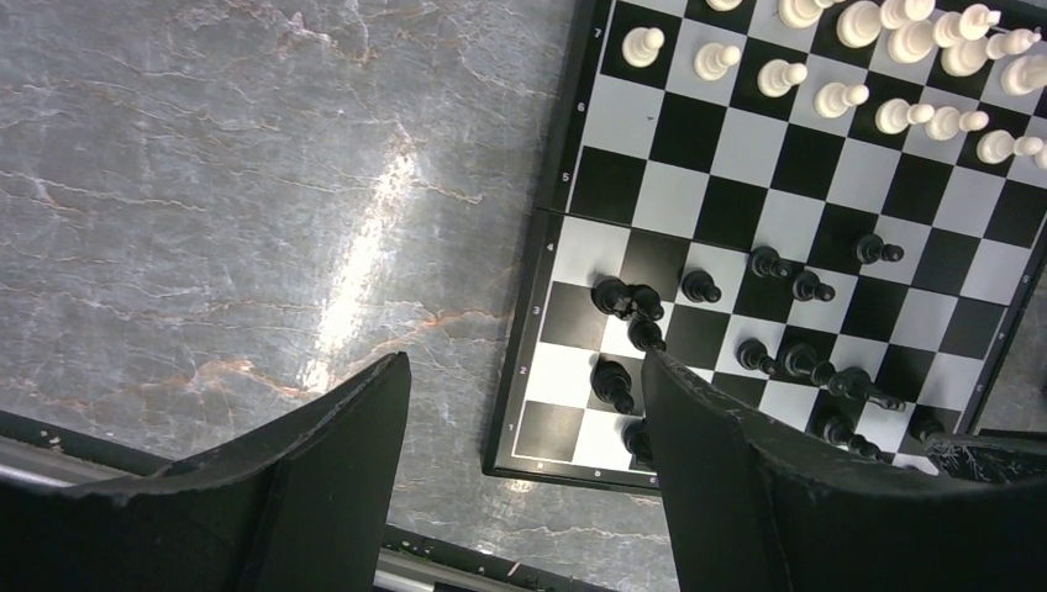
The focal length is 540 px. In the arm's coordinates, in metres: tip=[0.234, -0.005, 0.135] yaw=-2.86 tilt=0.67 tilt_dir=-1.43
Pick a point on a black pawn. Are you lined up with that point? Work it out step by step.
Black pawn: at (699, 289)
Where the gripper would land if lowered vertically: (498, 281)
Error right in the image ≈ 0.098 m
Error up in the image ≈ -0.002 m
Image right, in the arm's axes = (cos(yaw), sin(yaw)) = (cos(-2.86), sin(-2.86)) = (-0.961, -0.278)
Image up, in the arm's axes = (-sin(yaw), cos(yaw)) = (0.278, -0.961)
Move = error right × image right + error up × image up = 0.098 × (-0.961, -0.278) + (-0.002) × (0.278, -0.961) = (-0.095, -0.025) m
New position = tip + move = (0.234, -0.005) + (-0.095, -0.025) = (0.139, -0.030) m
Length of the move = √((-0.095)² + (-0.025)²) = 0.098 m
Lined up (within 0.02 m)? 0.098 ≥ 0.02, so no
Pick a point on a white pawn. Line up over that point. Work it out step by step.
White pawn: at (717, 56)
Where the gripper would land if lowered vertically: (498, 281)
Error right in the image ≈ 0.099 m
Error up in the image ≈ 0.106 m
Image right, in the arm's axes = (cos(yaw), sin(yaw)) = (cos(-2.86), sin(-2.86)) = (-0.961, -0.278)
Image up, in the arm's axes = (-sin(yaw), cos(yaw)) = (0.278, -0.961)
Move = error right × image right + error up × image up = 0.099 × (-0.961, -0.278) + 0.106 × (0.278, -0.961) = (-0.066, -0.129) m
New position = tip + move = (0.234, -0.005) + (-0.066, -0.129) = (0.168, -0.134) m
Length of the move = √((-0.066)² + (-0.129)²) = 0.145 m
Lined up to begin with (within 0.02 m)? 0.145 ≥ 0.02, so no
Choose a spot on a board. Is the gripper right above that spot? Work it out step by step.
Board: at (699, 172)
Where the gripper would land if lowered vertically: (498, 281)
Error right in the image ≈ 0.095 m
Error up in the image ≈ 0.055 m
Image right, in the arm's axes = (cos(yaw), sin(yaw)) = (cos(-2.86), sin(-2.86)) = (-0.961, -0.278)
Image up, in the arm's axes = (-sin(yaw), cos(yaw)) = (0.278, -0.961)
Move = error right × image right + error up × image up = 0.095 × (-0.961, -0.278) + 0.055 × (0.278, -0.961) = (-0.076, -0.079) m
New position = tip + move = (0.234, -0.005) + (-0.076, -0.079) = (0.158, -0.084) m
Length of the move = √((-0.076)² + (-0.079)²) = 0.110 m
Lined up (within 0.02 m)? 0.110 ≥ 0.02, so no
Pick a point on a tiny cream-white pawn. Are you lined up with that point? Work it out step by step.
Tiny cream-white pawn: at (783, 74)
Where the gripper would land if lowered vertically: (498, 281)
Error right in the image ≈ 0.128 m
Error up in the image ≈ 0.098 m
Image right, in the arm's axes = (cos(yaw), sin(yaw)) = (cos(-2.86), sin(-2.86)) = (-0.961, -0.278)
Image up, in the arm's axes = (-sin(yaw), cos(yaw)) = (0.278, -0.961)
Move = error right × image right + error up × image up = 0.128 × (-0.961, -0.278) + 0.098 × (0.278, -0.961) = (-0.096, -0.130) m
New position = tip + move = (0.234, -0.005) + (-0.096, -0.130) = (0.138, -0.135) m
Length of the move = √((-0.096)² + (-0.130)²) = 0.162 m
Lined up (within 0.02 m)? 0.162 ≥ 0.02, so no
